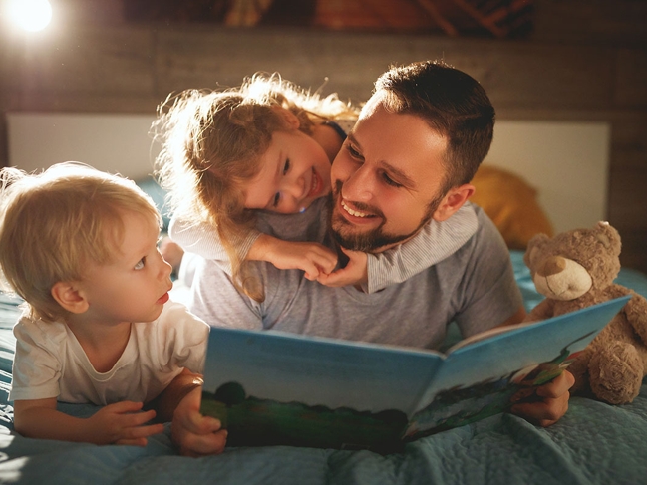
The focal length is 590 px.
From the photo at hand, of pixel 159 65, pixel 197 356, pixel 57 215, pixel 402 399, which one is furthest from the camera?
pixel 159 65

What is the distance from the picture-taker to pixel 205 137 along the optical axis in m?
1.20

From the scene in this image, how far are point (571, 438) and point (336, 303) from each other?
0.49 metres

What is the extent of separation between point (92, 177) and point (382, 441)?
0.59 metres

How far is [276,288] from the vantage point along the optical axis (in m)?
1.19

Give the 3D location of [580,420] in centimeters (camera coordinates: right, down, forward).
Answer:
(40, 28, 93)

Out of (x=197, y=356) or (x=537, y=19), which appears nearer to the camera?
(x=197, y=356)

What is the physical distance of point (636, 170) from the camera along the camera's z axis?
2.89 m

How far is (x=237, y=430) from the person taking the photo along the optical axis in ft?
2.58

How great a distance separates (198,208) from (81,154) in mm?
1398

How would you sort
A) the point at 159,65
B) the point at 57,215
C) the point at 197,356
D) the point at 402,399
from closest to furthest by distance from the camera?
the point at 402,399 → the point at 57,215 → the point at 197,356 → the point at 159,65

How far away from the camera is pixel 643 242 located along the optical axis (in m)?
2.95

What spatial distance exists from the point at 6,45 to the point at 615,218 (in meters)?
2.88

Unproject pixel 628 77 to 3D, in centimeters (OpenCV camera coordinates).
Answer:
(144, -78, 280)

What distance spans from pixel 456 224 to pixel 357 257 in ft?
0.76

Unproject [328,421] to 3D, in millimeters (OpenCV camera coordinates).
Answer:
(6, 237, 773)

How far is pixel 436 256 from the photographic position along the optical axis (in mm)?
1124

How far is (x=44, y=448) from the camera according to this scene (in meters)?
0.77

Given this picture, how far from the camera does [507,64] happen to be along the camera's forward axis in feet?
8.86

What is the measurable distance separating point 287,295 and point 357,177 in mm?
296

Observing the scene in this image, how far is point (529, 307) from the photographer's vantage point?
158cm

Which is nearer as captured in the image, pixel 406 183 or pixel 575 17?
pixel 406 183

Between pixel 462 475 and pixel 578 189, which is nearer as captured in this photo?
pixel 462 475
